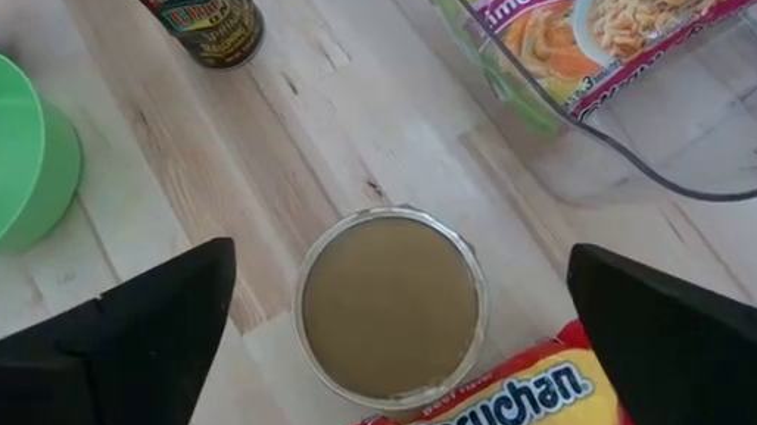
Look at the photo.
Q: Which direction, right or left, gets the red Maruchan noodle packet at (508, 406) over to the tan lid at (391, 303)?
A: Left.
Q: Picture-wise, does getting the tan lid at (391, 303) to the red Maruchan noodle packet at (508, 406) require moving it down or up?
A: Down.
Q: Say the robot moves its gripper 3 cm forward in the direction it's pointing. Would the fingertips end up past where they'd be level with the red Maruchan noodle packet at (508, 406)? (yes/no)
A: No.
